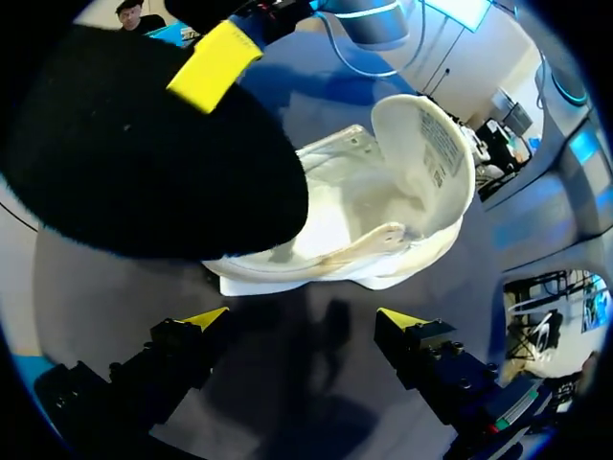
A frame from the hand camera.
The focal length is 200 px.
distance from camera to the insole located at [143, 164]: 4.2cm
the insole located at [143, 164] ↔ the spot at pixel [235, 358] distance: 18.6cm
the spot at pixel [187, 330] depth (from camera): 6.4cm
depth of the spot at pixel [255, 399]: 14.9cm
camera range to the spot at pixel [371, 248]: 10.8cm
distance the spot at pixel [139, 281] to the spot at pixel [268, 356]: 16.3cm
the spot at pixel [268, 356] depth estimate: 16.8cm
